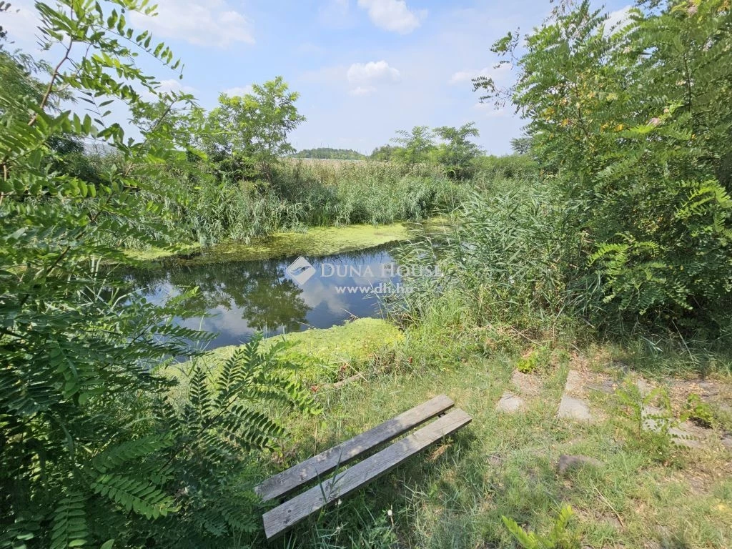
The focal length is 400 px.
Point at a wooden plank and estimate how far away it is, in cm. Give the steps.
Position in the image: (360, 475)
Endpoints: (265, 528), (467, 414)
Size in pixels = √((467 − 265)² + (528 − 414)²) = 232 px
Physical size ≈ 104.7 cm
Distance from the camera = focal length × physical size / size in pixels = 400 × 104.7 / 232 = 180.5 cm
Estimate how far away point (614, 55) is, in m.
2.426
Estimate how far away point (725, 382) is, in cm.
220.2
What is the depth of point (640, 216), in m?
2.482
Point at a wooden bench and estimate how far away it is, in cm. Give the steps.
Position in the image: (359, 469)
Endpoints: (263, 516), (459, 409)
Size in pixels = √((459 − 263)² + (516 − 409)²) = 223 px
Physical size ≈ 103.3 cm
Distance from the camera = focal length × physical size / size in pixels = 400 × 103.3 / 223 = 185.3 cm
